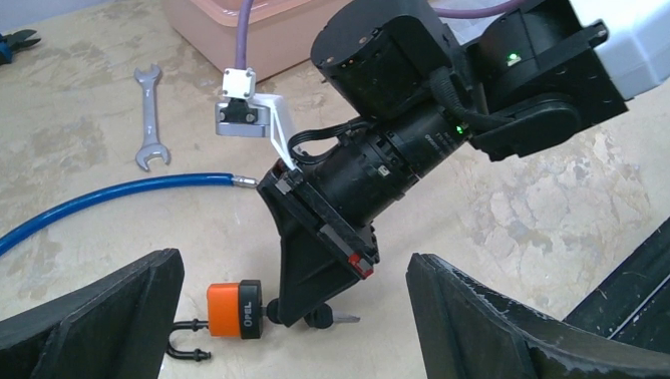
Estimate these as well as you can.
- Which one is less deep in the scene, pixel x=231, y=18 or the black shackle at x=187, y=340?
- The black shackle at x=187, y=340, I think.
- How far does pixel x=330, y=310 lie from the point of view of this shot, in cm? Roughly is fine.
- It's roughly 37 cm from the lens.
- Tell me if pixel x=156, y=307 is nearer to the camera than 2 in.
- no
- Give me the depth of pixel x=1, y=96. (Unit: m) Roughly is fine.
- It's about 0.50 m away.
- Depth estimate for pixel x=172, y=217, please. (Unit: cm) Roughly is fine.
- It's roughly 43 cm from the lens.
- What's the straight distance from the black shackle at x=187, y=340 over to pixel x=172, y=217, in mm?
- 126 mm
